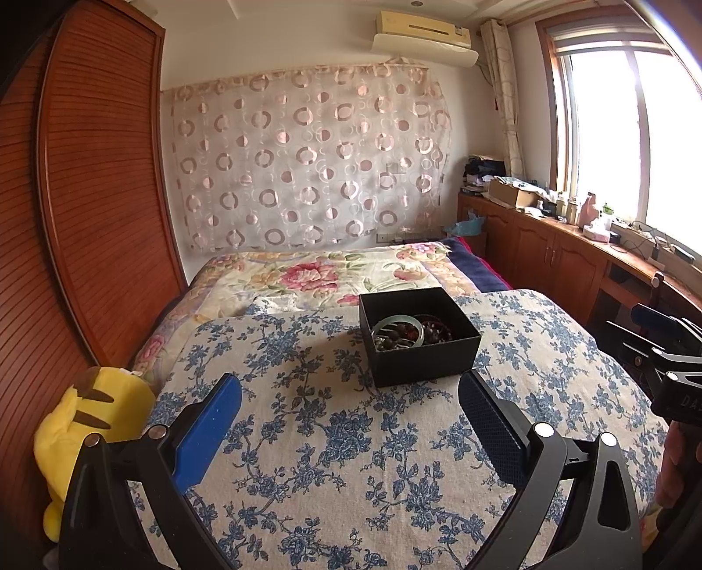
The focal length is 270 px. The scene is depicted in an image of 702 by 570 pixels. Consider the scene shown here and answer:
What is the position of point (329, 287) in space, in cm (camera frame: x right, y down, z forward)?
(-9.1, -4.8, 114.6)

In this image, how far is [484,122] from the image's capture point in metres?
1.83

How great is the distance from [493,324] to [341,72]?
83.99 inches

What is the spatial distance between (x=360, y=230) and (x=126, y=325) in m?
1.85

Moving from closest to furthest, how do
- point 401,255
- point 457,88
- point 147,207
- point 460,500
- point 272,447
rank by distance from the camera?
point 460,500 < point 272,447 < point 147,207 < point 401,255 < point 457,88

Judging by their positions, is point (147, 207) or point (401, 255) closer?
point (147, 207)

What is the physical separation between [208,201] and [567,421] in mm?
2349

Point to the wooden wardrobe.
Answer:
(101,197)

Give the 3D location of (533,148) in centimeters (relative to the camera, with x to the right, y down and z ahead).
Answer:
(144.2, -118.4, 152.5)

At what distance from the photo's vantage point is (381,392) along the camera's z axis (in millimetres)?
297

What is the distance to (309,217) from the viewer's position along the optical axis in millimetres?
2077

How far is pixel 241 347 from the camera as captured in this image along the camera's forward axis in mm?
376

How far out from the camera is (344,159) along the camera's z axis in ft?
6.22

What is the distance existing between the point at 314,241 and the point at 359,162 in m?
0.75

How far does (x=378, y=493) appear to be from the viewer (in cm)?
19.0

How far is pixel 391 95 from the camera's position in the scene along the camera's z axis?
166.7 centimetres

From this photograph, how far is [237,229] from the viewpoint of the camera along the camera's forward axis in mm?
2017

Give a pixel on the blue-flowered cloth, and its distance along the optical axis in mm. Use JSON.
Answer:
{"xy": [351, 438], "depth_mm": 245}

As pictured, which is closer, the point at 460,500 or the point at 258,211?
the point at 460,500
